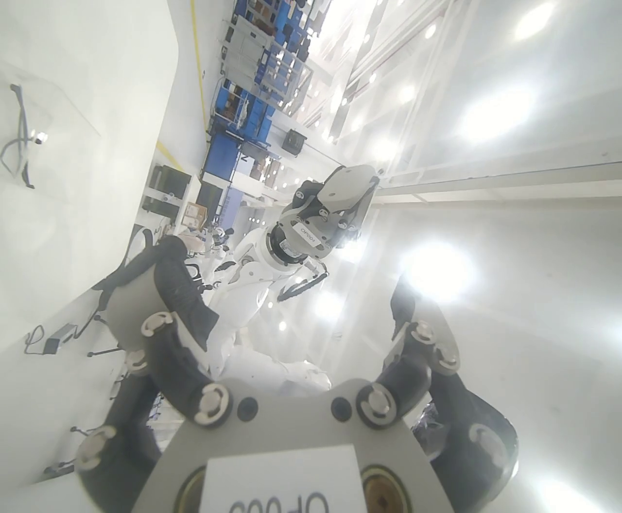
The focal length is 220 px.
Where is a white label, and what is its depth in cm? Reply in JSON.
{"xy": [320, 480], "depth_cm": 4.7}
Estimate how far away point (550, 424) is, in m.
3.172
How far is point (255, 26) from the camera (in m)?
4.210
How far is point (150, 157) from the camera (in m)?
0.576
